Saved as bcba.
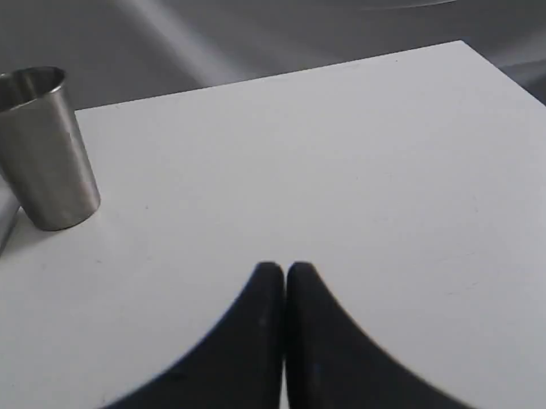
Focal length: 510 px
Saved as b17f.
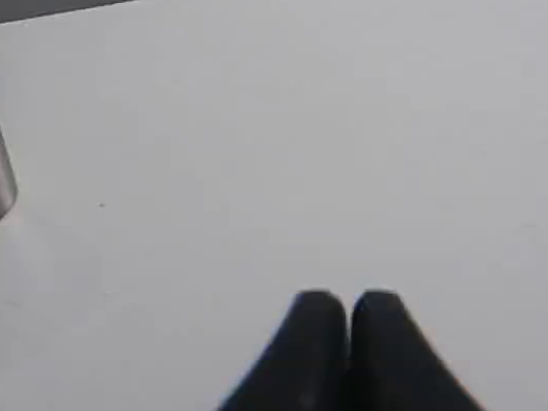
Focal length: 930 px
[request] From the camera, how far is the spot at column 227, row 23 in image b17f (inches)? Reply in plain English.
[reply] About 25.4 inches.
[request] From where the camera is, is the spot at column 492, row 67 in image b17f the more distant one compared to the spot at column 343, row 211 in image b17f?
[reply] yes
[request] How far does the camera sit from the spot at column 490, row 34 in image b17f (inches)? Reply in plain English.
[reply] It's about 22.4 inches away.
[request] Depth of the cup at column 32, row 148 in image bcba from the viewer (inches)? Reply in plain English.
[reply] Maybe 16.2 inches.
